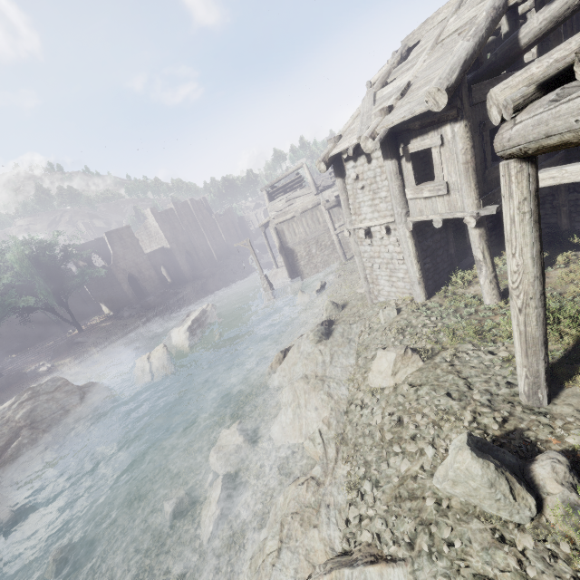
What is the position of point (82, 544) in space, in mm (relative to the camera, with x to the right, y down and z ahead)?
(-6628, 8101, 9242)

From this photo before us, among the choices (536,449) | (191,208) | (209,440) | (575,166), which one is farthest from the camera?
(191,208)

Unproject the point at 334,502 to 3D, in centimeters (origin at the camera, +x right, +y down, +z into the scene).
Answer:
(91, 429, 586)

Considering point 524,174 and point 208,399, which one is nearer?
point 524,174

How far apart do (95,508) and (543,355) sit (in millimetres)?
14321

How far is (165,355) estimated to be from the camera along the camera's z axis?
19719 mm

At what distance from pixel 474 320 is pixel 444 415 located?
11.5 feet

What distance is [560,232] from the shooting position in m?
9.77

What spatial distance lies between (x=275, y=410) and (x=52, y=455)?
40.2ft

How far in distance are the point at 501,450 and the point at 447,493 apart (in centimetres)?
105

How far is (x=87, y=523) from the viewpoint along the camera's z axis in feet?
32.8

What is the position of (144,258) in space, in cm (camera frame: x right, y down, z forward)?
(-2080, -447, 4147)

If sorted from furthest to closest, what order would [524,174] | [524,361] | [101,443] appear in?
[101,443], [524,361], [524,174]

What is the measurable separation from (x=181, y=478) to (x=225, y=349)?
10.1 meters

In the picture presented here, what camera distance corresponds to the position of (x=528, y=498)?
12.1ft

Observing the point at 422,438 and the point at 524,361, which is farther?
the point at 422,438

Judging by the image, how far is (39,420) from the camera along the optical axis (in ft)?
49.3

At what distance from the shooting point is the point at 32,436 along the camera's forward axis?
14.2 m

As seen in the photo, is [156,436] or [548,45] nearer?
[548,45]

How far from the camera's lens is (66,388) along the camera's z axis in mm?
17156

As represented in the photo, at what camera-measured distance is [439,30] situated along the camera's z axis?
9211 millimetres

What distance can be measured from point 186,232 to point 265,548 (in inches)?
1966

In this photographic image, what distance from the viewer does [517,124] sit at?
3391 millimetres
